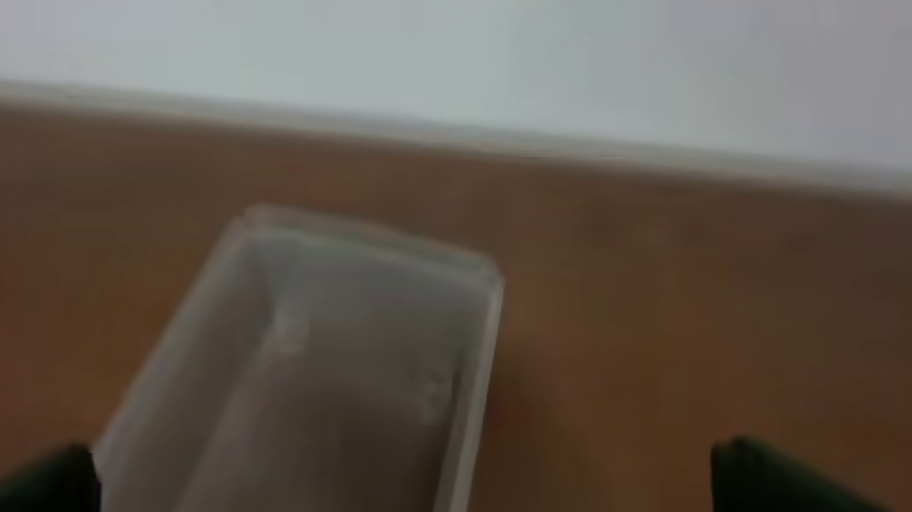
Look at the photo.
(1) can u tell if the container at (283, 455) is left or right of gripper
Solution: left
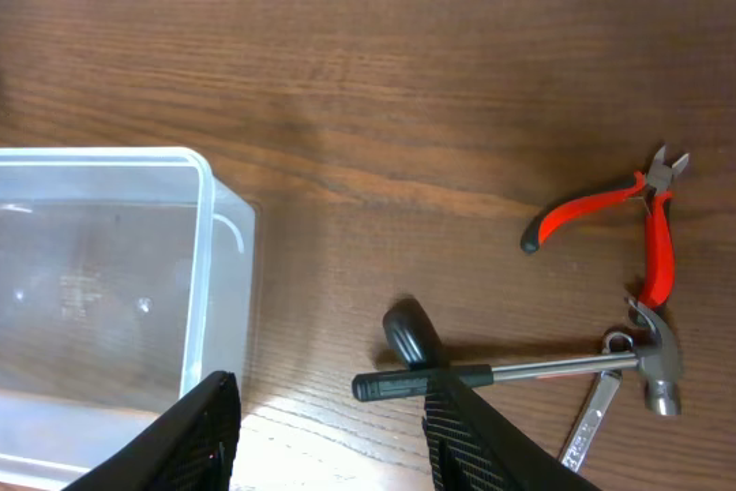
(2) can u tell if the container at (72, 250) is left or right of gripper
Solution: left
